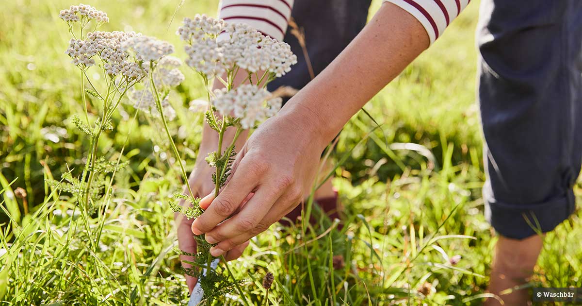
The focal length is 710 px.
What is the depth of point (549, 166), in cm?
133.7
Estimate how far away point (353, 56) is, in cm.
102.2
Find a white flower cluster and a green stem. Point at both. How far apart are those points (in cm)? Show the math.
White flower cluster: pixel (232, 47), depth ≈ 86.9 cm
Green stem: pixel (167, 128), depth ≈ 90.8 cm
Difference across the image ≈ 13.0 cm
Depth difference = 90.8 - 86.9 = 3.9 cm
Distance = √(difference across the image² + depth difference²) = √(13.0² + 3.9²) = 13.6 cm
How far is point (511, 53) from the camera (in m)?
1.281
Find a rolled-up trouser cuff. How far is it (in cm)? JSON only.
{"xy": [529, 212], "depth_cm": 137.0}
